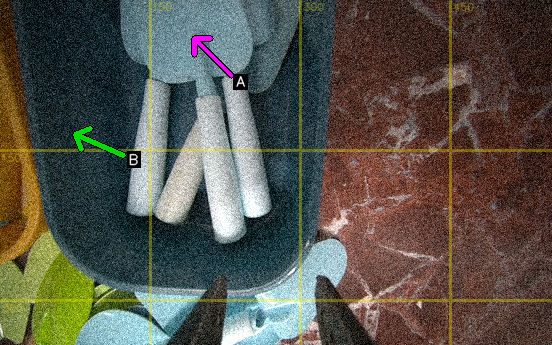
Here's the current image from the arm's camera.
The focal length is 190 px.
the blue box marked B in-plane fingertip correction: 134 mm left, then 51 mm up
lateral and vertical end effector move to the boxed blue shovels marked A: 51 mm left, then 105 mm up
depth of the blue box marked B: 131 mm
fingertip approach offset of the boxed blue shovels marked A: 86 mm
